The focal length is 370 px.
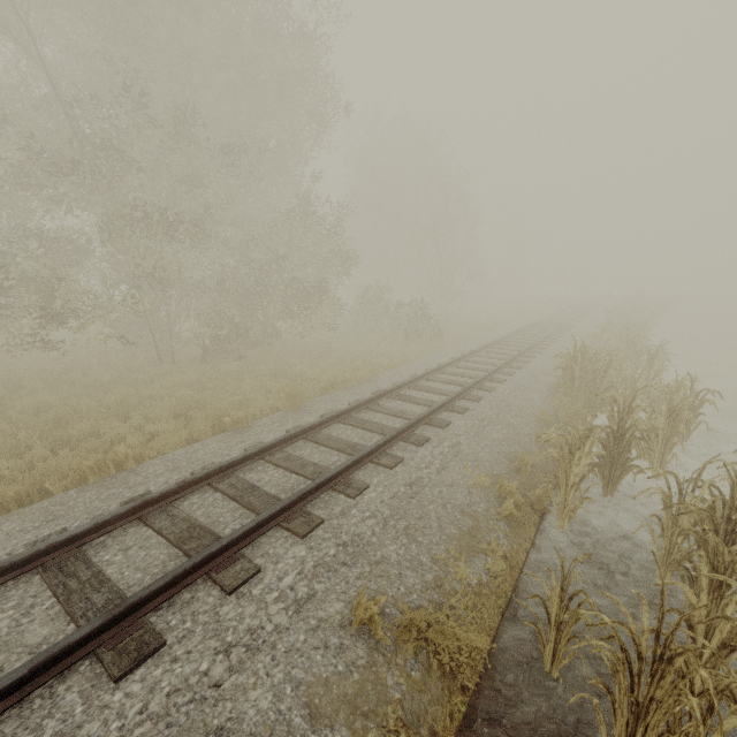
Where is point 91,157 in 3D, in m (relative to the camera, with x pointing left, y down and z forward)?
(8.25, -6.29, 10.98)

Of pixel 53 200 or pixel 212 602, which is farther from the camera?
pixel 53 200

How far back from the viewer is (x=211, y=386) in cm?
1142

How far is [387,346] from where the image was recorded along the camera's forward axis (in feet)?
59.2

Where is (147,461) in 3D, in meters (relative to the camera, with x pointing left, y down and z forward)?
(3.97, 1.67, 6.64)

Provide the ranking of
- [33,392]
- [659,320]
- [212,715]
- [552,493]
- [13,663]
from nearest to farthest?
[212,715] < [13,663] < [552,493] < [33,392] < [659,320]

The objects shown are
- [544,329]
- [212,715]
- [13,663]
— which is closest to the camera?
[212,715]

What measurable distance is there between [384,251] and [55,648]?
3452 cm

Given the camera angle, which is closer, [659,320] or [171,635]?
[171,635]

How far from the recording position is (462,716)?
3.25 metres

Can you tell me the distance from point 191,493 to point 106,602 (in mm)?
1891

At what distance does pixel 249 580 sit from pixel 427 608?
186 cm

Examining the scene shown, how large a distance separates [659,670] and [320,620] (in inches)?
106

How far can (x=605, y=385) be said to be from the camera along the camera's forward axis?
9.81 metres

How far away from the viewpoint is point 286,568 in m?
3.99

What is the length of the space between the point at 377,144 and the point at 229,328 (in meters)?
26.7

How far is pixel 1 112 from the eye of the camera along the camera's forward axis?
9227 millimetres

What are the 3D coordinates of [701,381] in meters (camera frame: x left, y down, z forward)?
(-12.79, 0.51, 14.13)

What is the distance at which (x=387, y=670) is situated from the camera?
3.19m

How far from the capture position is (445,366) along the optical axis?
1211 cm

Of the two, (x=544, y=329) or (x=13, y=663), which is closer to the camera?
(x=13, y=663)

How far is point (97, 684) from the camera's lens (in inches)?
112
